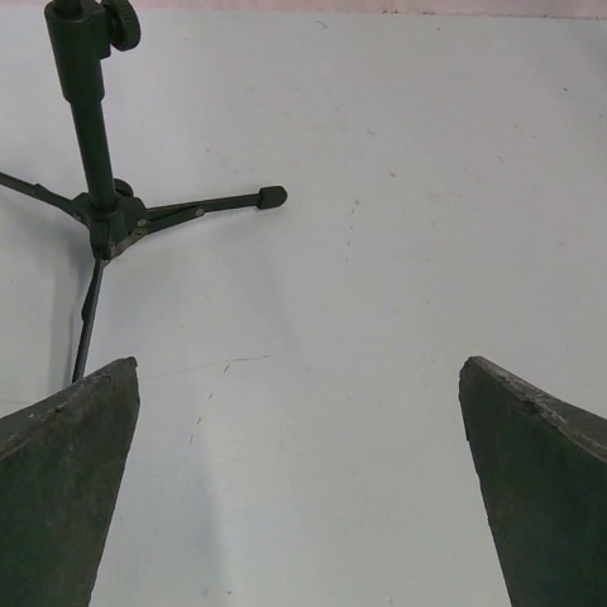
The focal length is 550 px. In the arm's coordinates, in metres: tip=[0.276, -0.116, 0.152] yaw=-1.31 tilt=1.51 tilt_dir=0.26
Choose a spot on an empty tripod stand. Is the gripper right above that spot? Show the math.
Empty tripod stand: at (96, 152)
Going straight down, the gripper lands at: (257, 521)
Gap right in the image ≈ -0.096 m
Gap up in the image ≈ 0.151 m
Image right, in the arm's axes = (cos(yaw), sin(yaw)) = (cos(-1.31), sin(-1.31)) = (0.258, -0.966)
Image up, in the arm's axes = (-sin(yaw), cos(yaw)) = (0.966, 0.258)
Move = gap right × image right + gap up × image up = -0.096 × (0.258, -0.966) + 0.151 × (0.966, 0.258) = (0.121, 0.132) m
New position = tip + move = (0.276, -0.116) + (0.121, 0.132) = (0.397, 0.016) m
Distance to move = √(0.121² + 0.132²) = 0.179 m
Lined up (within 0.02 m)? 0.179 ≥ 0.02, so no
